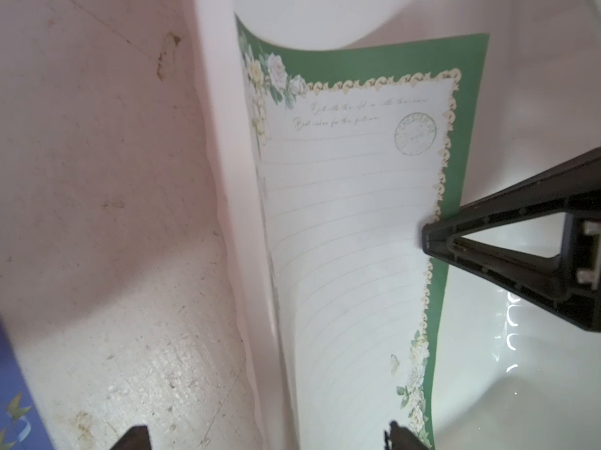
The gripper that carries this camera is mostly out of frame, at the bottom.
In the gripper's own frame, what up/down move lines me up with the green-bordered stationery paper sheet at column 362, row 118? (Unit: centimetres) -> 7.5 cm up
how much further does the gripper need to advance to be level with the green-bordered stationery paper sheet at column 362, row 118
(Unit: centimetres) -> 10.5 cm
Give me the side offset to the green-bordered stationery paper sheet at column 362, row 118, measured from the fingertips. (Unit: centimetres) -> 4.6 cm right
